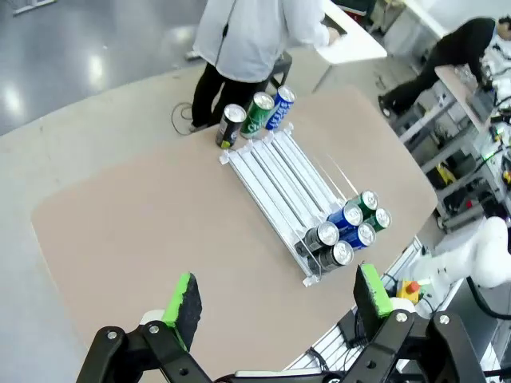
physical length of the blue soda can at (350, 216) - 0.07 meters
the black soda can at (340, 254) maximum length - 0.08 meters
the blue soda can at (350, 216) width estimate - 0.05 meters
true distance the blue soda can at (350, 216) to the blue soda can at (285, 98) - 0.34 meters
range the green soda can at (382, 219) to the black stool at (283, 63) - 1.44 meters
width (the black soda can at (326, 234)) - 0.05 meters
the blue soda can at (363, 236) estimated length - 0.07 meters
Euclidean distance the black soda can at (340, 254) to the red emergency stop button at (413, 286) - 0.47 meters
